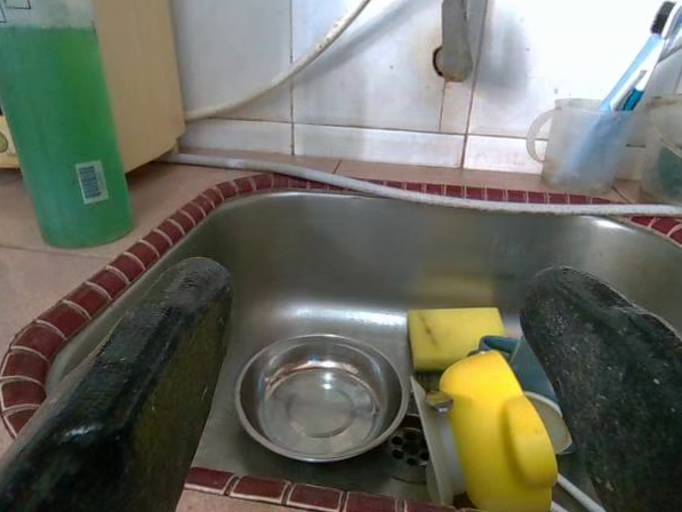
The camera is separated from the point at x=240, y=119 by 51.4 cm.
The distance from the camera to the point at x=426, y=327 is 45.4 cm.
The point at x=319, y=157 sits 51.6 cm from the camera.
Between the point at x=447, y=45 and the point at x=277, y=335, the one that lies farther from the camera is the point at x=277, y=335.
